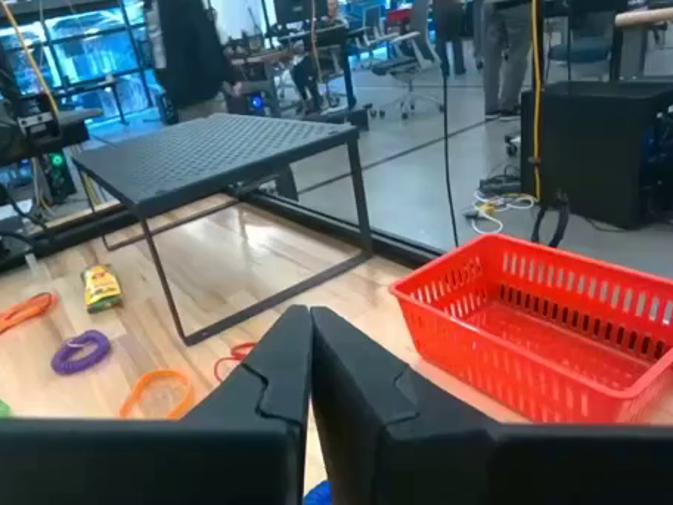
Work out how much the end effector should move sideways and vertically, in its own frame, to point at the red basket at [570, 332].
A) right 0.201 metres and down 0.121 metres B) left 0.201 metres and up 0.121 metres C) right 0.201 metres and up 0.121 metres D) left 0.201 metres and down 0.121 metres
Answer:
A) right 0.201 metres and down 0.121 metres
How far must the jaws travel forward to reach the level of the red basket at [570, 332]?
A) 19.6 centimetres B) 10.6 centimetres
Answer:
A) 19.6 centimetres
